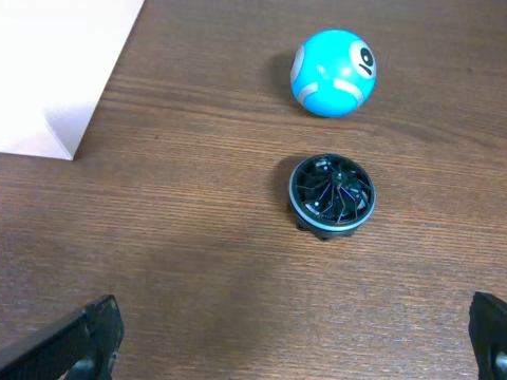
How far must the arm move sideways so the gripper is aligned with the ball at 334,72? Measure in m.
0.030 m to the right
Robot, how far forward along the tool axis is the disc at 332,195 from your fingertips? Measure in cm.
11.2 cm
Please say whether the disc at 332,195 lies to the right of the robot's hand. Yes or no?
yes
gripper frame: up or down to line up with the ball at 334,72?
up
